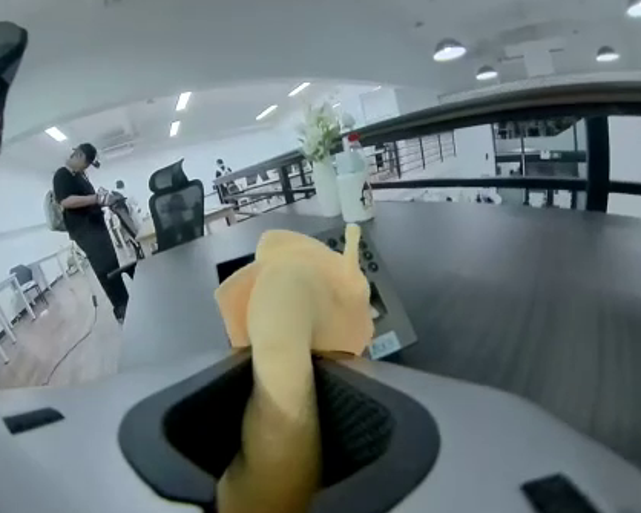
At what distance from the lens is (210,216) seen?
1624 millimetres

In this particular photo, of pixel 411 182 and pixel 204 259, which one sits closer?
pixel 204 259

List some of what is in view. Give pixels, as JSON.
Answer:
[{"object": "cloth", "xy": [295, 320]}]

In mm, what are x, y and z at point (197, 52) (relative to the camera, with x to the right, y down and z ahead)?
(-1336, -2326, 1808)

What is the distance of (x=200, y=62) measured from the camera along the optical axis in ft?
6.18

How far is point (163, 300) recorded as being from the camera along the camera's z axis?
399mm

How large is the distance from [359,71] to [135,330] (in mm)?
4498

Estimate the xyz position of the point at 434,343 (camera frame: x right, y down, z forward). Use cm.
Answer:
(11.5, 8.8, 22.2)

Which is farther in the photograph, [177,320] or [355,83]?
[355,83]

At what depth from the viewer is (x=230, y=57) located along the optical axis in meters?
2.06

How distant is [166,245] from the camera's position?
128.5 cm

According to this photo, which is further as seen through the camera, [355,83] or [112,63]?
[355,83]

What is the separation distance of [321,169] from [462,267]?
475 millimetres

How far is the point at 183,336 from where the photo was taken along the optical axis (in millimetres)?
294

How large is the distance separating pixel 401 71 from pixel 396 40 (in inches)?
24.53

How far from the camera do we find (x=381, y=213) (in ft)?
2.11

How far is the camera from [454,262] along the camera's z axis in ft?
1.14

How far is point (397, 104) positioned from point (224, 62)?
4.03 metres
